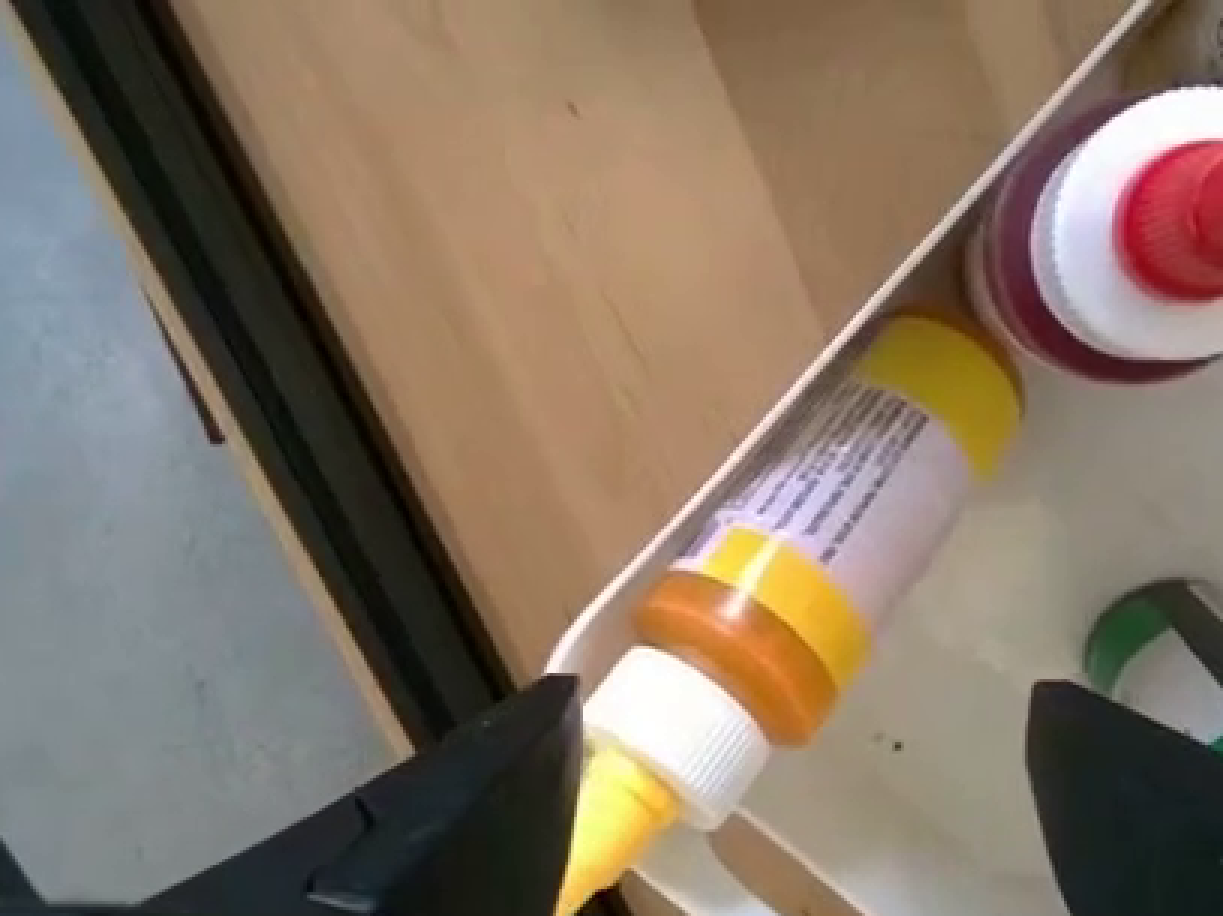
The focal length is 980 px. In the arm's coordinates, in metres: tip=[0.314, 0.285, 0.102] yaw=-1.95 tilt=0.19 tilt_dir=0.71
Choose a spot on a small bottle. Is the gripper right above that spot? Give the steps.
Small bottle: pixel (767, 605)
Going straight down, the gripper lands at: (820, 626)
Offset right in the picture ≈ -0.008 m
Offset up in the picture ≈ 0.003 m
Picture right, in the arm's axes = (cos(yaw), sin(yaw)) = (cos(-1.95), sin(-1.95)) = (-0.370, -0.929)
Picture up, in the arm's axes = (-sin(yaw), cos(yaw)) = (0.929, -0.370)
Move = offset right * picture right + offset up * picture up = -0.008 * (-0.370, -0.929) + 0.003 * (0.929, -0.370) = (0.006, 0.006) m
New position = tip + move = (0.314, 0.285) + (0.006, 0.006) = (0.320, 0.291) m
Length of the move = sqrt(0.006^2 + 0.006^2) = 0.008 m
Lined up (within 0.02 m)? 0.008 < 0.02, so yes
